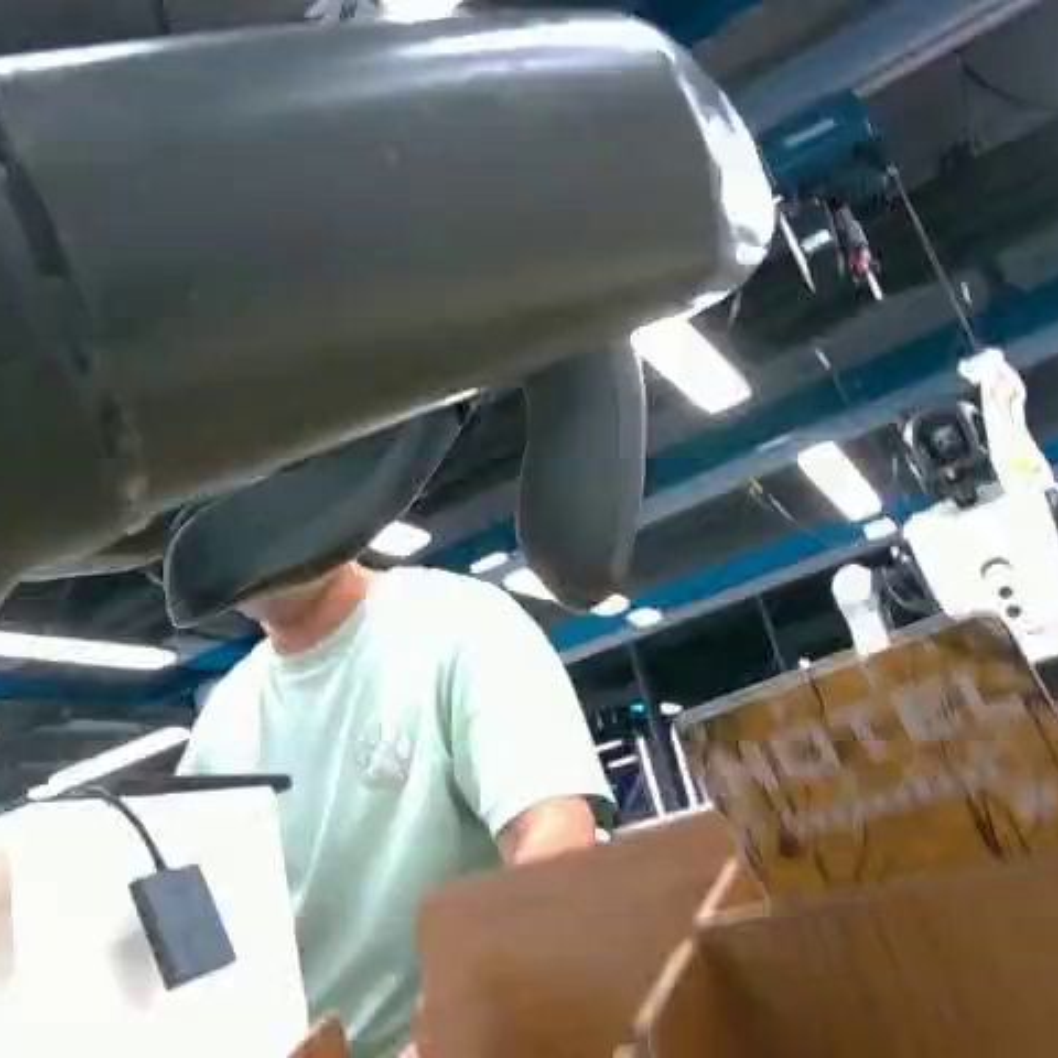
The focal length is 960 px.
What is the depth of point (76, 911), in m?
0.575
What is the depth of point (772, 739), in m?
0.163
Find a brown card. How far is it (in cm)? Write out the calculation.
Location: (900, 761)
Edge pixels: (850, 653), (931, 870)
Apparent size = sqrt((931 - 850)^2 + (870 - 653)^2) = 232 px
Actual size: about 3.8 cm
Depth = focal length * actual size / apparent size = 960 * 3.8 / 232 = 15.7 cm
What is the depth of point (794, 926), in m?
0.162
